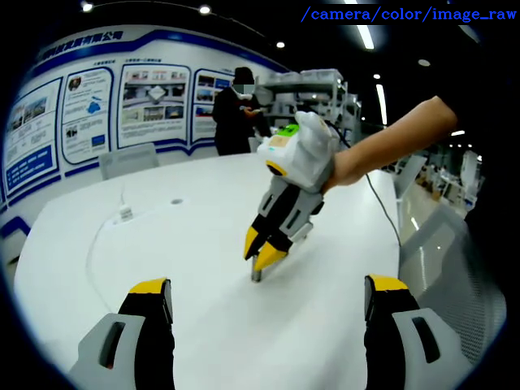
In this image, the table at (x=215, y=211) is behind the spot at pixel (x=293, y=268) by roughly 17.0 cm.
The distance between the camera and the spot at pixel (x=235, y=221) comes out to 41.3 cm.
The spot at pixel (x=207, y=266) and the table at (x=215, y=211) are 20.2 cm apart.
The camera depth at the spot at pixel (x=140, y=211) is 40.7 cm.
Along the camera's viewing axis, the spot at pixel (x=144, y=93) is 132.4 cm out.
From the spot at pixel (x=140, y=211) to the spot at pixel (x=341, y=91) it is 294.3 cm.
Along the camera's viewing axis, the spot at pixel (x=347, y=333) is 16.0 cm out.
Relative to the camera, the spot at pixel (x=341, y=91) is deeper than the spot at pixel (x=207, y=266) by 189.1 cm.
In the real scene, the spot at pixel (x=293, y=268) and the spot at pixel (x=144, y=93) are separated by 221.8 cm, point to point.
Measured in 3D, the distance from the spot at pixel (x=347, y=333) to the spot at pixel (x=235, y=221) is 33.6 cm.
